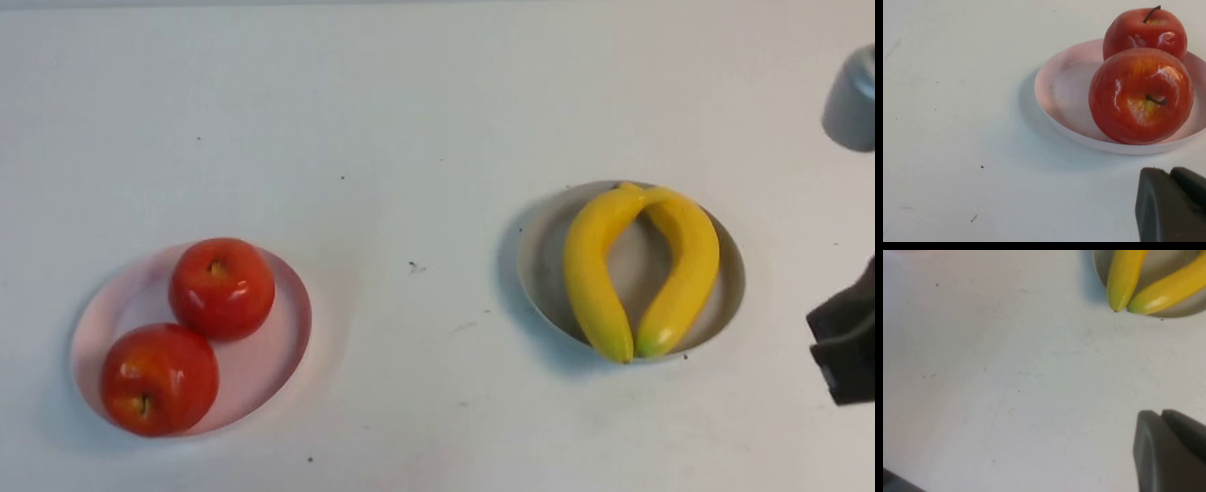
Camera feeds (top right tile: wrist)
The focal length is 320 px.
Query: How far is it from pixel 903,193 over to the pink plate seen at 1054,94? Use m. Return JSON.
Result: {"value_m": 0.177}
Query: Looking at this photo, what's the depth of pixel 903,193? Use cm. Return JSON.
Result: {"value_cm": 26.2}
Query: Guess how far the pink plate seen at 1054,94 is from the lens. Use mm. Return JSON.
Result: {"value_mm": 349}
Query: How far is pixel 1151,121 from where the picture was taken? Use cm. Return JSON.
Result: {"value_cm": 24.6}
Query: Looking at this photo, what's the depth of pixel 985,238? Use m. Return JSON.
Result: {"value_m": 0.229}
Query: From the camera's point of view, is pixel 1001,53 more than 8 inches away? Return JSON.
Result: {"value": true}
